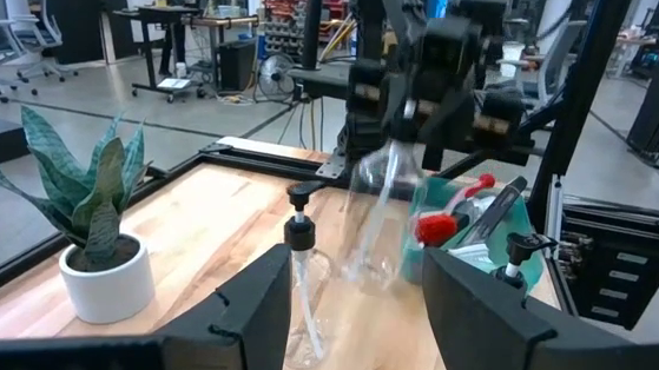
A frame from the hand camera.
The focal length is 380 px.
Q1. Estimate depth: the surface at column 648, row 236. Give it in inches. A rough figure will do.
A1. approximately 29 in

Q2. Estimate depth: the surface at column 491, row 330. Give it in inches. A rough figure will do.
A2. approximately 3 in

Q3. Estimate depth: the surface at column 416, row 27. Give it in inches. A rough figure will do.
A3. approximately 22 in

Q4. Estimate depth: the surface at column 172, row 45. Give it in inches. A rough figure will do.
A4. approximately 185 in

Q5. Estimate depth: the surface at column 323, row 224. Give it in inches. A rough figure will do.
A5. approximately 28 in

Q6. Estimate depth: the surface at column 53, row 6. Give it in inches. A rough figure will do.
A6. approximately 175 in

